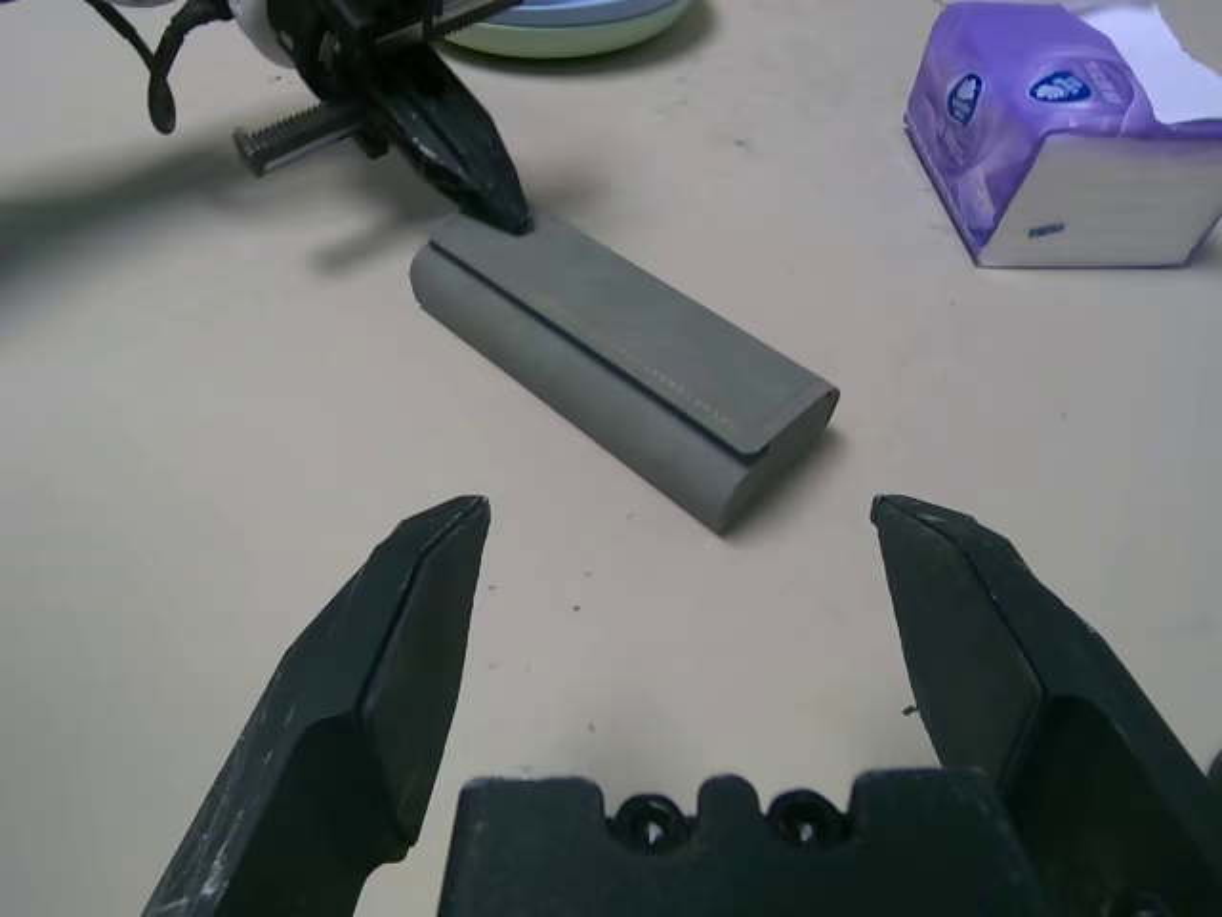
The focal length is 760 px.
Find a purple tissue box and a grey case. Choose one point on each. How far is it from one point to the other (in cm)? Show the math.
Purple tissue box: at (1045, 151), depth ≈ 28.0 cm
Grey case: at (697, 405), depth ≈ 22.4 cm
Gap in the image plane ≈ 17.0 cm
Depth gap = 28.0 − 22.4 = 5.6 cm
Straight-line distance = √(gap in the image plane² + depth gap²) = √(17.0² + 5.6²) = 17.9 cm
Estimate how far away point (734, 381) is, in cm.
23.2
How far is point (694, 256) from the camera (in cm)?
31.5
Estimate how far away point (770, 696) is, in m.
0.195
